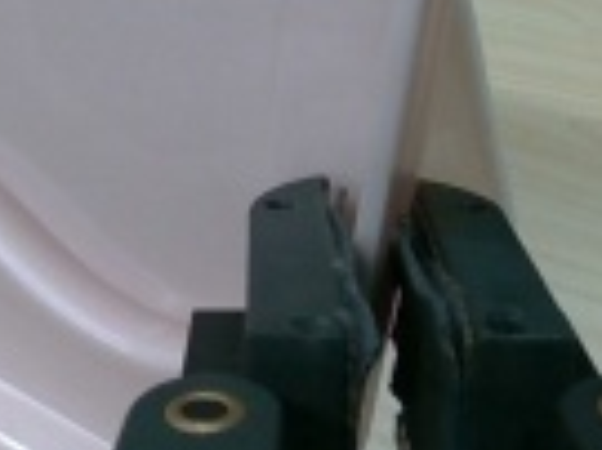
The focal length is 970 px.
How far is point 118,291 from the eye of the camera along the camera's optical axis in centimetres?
16.2

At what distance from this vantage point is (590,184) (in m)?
0.31

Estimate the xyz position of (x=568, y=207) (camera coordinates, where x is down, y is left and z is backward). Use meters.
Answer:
(-0.006, -0.085, -0.309)

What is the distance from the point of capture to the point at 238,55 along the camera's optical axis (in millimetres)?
128

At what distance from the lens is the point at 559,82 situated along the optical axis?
34.5 cm

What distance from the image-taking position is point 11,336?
164 millimetres

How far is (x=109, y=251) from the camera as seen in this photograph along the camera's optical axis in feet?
0.53

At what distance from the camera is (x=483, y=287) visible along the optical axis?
8.3 cm

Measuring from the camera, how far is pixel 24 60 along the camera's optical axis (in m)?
0.16

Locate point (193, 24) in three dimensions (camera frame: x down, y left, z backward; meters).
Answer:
(-0.028, 0.015, -0.132)

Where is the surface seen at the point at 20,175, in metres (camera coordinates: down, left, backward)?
(-0.009, 0.049, -0.167)

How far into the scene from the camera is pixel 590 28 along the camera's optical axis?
1.181 ft
